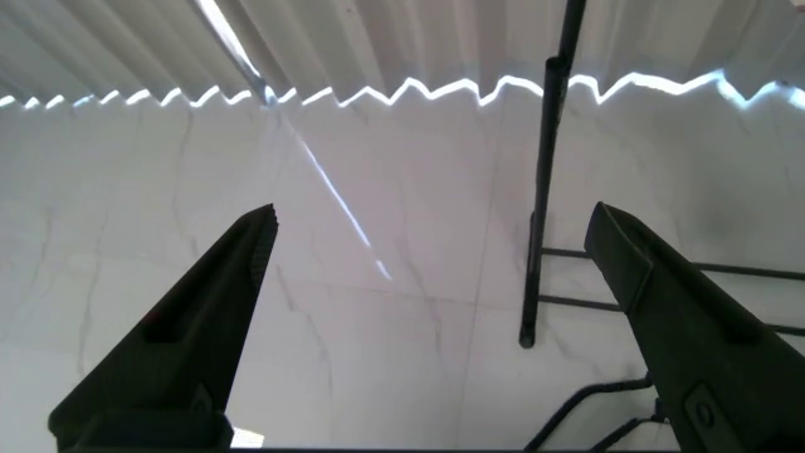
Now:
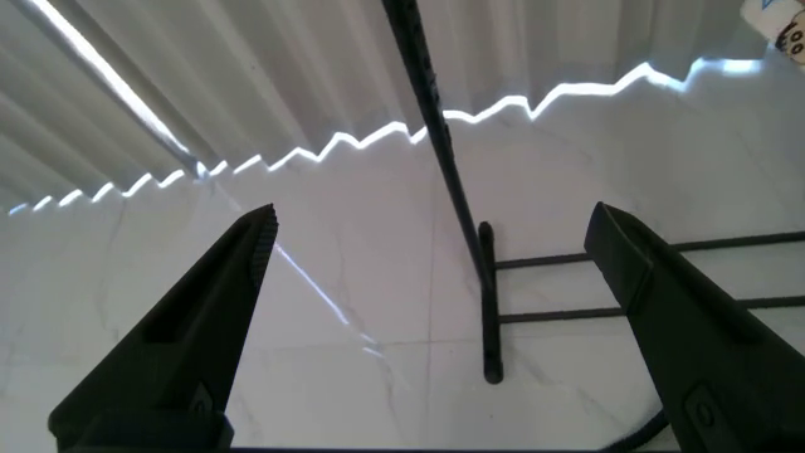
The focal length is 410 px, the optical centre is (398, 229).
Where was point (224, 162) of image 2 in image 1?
[293, 90]
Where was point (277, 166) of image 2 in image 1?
[347, 103]
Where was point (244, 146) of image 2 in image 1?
[318, 78]
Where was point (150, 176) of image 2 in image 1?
[218, 90]
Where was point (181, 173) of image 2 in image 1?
[249, 93]
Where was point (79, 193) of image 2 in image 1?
[147, 93]
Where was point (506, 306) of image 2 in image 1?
[546, 287]
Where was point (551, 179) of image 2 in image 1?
[606, 178]
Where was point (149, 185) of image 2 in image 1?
[217, 99]
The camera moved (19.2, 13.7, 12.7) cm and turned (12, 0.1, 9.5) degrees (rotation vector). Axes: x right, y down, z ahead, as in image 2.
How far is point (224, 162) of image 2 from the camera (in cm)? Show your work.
Same point in image 1: (293, 90)
Lens distortion: small
Without the rotation = (293, 90) rotated by (-12, -0.1, -9.5) degrees = (283, 198)
Parallax in x = 283 - 224 = 59 px
Pixels from centre = 283 - 398 = -115 px
Depth = (focal length * move right - pixels from centre * move ahead) / parallax = (410 * 19.2 - (-115) * 12.7) / 59 = (7872 - (-1460.5)) / 59 = 9332.5 / 59 = 158.2 cm
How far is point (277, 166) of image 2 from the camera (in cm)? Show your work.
Same point in image 1: (347, 103)
Lens distortion: small
Without the rotation = (347, 103) rotated by (-12, -0.1, -9.5) degrees = (336, 202)
Parallax in x = 336 - 277 = 59 px
Pixels from centre = 336 - 398 = -62 px
Depth = (focal length * move right - pixels from centre * move ahead) / parallax = (410 * 19.2 - (-62) * 12.7) / 59 = (7872 - (-787.4)) / 59 = 8659.4 / 59 = 146.8 cm
